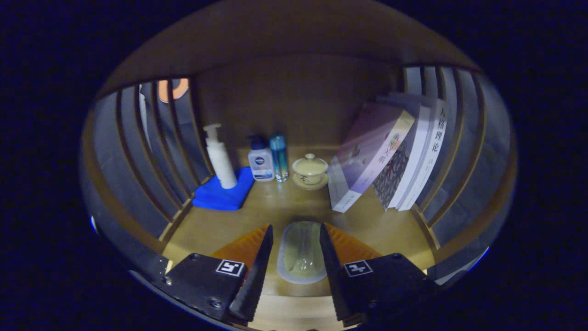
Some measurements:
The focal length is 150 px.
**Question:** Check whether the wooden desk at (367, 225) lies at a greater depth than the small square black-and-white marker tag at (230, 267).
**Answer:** yep

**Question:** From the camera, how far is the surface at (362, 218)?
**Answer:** approx. 25 cm

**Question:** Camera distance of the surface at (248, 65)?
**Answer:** approx. 24 cm

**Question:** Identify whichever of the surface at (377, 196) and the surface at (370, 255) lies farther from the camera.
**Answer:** the surface at (377, 196)

